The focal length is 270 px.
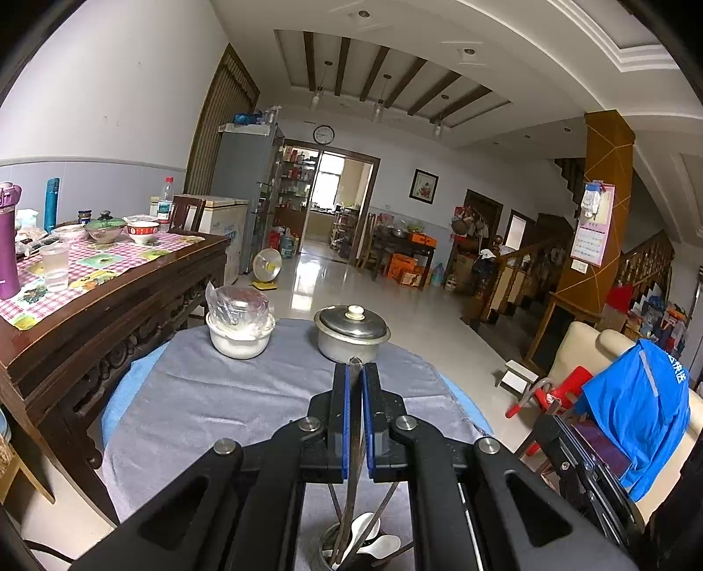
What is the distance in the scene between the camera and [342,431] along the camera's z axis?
0.254ft

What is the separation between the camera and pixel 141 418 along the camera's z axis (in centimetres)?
34.8

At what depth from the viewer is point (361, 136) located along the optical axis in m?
4.162

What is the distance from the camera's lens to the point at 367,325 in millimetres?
731

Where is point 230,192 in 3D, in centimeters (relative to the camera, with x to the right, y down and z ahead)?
(-137.3, -123.9, 266.5)

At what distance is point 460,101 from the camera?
2508 mm

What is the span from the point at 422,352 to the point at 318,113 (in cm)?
427.1

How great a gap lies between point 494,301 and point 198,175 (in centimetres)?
378.4

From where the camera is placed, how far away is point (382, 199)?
15.178 feet

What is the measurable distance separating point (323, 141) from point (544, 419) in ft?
16.386

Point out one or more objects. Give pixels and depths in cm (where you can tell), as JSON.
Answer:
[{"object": "round blue table", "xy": [120, 390]}, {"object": "thin metal utensil handle", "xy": [353, 434]}, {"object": "white bowl", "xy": [239, 345], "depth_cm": 59.6}, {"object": "dark wooden table", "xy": [110, 302]}, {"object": "grey cloth", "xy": [211, 395], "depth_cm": 48.0}, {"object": "metal holder", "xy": [338, 551]}]

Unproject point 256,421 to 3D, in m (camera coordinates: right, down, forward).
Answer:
(-0.181, 0.231, 0.458)

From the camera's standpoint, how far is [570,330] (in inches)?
57.63

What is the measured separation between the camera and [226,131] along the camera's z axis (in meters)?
2.396

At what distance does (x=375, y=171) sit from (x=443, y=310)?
107.58 inches

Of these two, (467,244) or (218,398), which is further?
(467,244)

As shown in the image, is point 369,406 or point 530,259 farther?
point 530,259

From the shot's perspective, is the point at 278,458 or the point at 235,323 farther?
the point at 235,323
